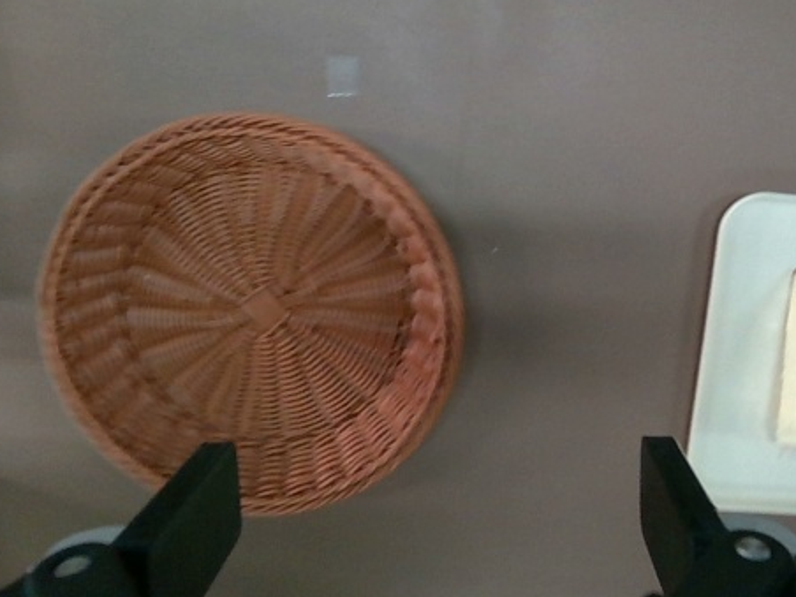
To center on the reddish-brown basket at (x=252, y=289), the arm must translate left.
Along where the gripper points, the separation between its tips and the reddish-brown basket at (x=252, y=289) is 35.1 cm.
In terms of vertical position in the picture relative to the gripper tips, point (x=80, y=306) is further up.
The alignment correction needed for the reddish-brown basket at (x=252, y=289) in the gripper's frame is 16.4 cm to the left and 7.6 cm down.
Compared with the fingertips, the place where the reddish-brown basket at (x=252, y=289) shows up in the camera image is higher.
